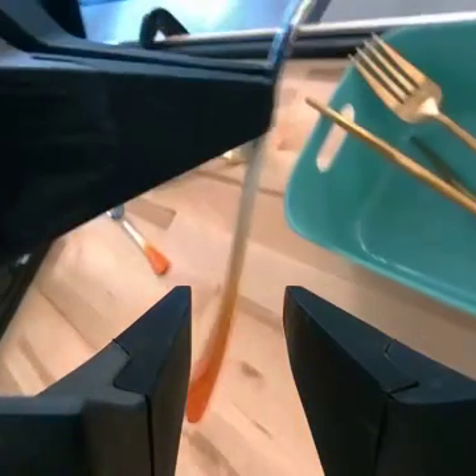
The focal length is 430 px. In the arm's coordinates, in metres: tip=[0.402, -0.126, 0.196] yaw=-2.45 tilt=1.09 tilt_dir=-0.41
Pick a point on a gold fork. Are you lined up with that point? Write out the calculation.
Gold fork: at (407, 81)
Where the gripper would land if it went straight down: (457, 414)
Gap right in the picture ≈ 0.039 m (measured parallel to the ground, though from here the point appears left of the landing spot)
Gap up in the picture ≈ 0.178 m
Picture right, in the arm's axes = (cos(yaw), sin(yaw)) = (cos(-2.45), sin(-2.45)) = (-0.770, -0.638)
Picture up, in the arm's axes = (-sin(yaw), cos(yaw)) = (0.638, -0.770)
Move = gap right × picture right + gap up × picture up = 0.039 × (-0.770, -0.638) + 0.178 × (0.638, -0.770) = (0.084, -0.162) m
Target = tip + move = (0.402, -0.126) + (0.084, -0.162) = (0.486, -0.288) m
Distance to move = √(0.084² + (-0.162)²) = 0.182 m
Lined up (within 0.02 m)? 0.182 ≥ 0.02, so no
